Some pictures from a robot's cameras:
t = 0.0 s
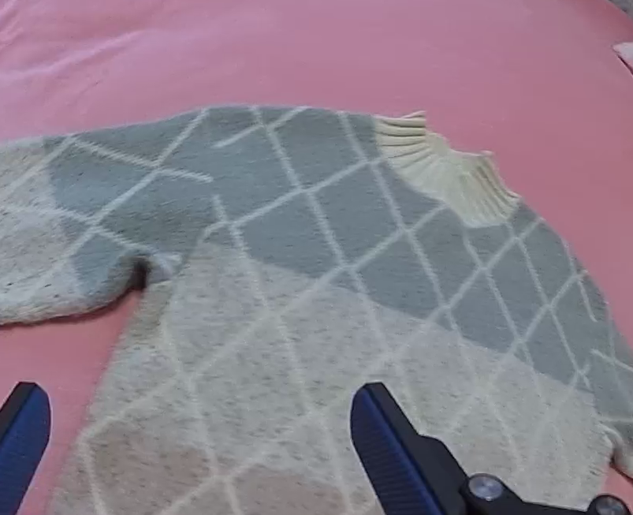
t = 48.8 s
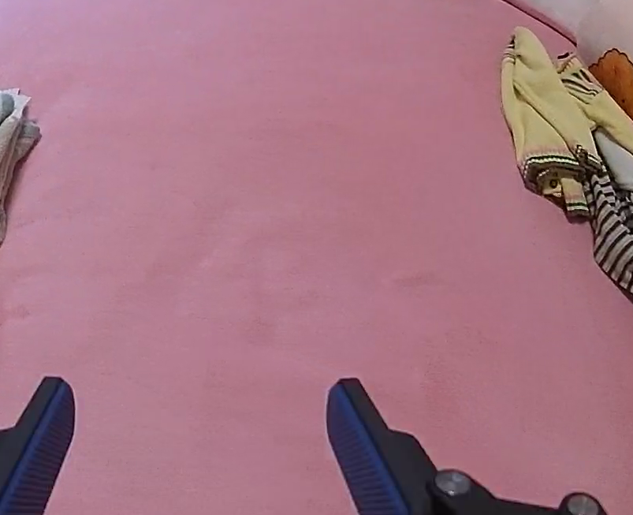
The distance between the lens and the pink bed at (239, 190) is 559 mm.
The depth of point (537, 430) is 478 mm.
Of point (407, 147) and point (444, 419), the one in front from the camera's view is point (444, 419).
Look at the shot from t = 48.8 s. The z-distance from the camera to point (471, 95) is 756 mm.
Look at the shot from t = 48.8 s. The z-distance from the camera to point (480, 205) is 635 mm.
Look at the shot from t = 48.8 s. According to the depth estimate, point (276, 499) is 388 mm from the camera.
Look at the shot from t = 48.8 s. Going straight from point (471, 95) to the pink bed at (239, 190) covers 454 mm.
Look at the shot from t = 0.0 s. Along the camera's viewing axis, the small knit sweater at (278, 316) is 314 mm out.
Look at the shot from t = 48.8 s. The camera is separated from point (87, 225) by 500 mm.
